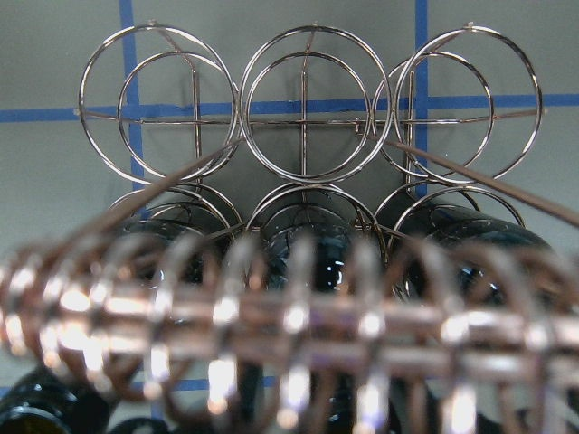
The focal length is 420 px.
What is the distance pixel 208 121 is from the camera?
338 millimetres

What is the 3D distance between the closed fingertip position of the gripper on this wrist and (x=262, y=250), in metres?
0.081

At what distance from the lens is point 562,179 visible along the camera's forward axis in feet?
1.163

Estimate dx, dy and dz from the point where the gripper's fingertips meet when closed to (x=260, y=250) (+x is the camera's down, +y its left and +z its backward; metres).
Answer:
(-0.040, 0.029, -0.064)

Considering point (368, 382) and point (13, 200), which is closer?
point (368, 382)

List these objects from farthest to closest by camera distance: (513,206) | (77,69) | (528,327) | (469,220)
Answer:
1. (513,206)
2. (77,69)
3. (469,220)
4. (528,327)

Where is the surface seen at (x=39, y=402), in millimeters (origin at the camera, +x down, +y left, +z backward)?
(47, 63, -103)

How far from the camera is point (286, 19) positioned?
330mm

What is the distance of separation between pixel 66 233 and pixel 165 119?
0.127 m

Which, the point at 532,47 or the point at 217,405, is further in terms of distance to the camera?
the point at 532,47

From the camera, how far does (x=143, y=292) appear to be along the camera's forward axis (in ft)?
0.379

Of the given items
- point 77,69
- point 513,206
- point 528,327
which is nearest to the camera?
point 528,327

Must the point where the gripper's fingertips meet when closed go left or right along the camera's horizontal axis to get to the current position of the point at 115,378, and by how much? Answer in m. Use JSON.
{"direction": "left", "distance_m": 0.061}

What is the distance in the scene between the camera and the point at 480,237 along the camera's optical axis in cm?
19.8

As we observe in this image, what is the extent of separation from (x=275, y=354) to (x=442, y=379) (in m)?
0.040

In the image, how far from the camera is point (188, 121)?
33.8cm

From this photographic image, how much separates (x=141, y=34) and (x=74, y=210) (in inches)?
6.03

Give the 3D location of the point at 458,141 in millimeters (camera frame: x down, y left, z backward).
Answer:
(-61, -136, -348)

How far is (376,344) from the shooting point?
9.8cm

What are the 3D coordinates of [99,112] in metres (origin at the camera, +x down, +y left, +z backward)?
(-0.082, 0.158, -0.338)

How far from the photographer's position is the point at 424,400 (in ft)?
0.632

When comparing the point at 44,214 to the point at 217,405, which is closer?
the point at 217,405

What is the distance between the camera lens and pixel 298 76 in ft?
1.103

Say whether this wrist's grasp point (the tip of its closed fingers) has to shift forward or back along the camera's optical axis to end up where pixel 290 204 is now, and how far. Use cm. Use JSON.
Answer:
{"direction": "forward", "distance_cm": 18.6}

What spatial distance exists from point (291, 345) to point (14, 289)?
0.265 ft

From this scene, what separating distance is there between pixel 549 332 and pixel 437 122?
273 mm
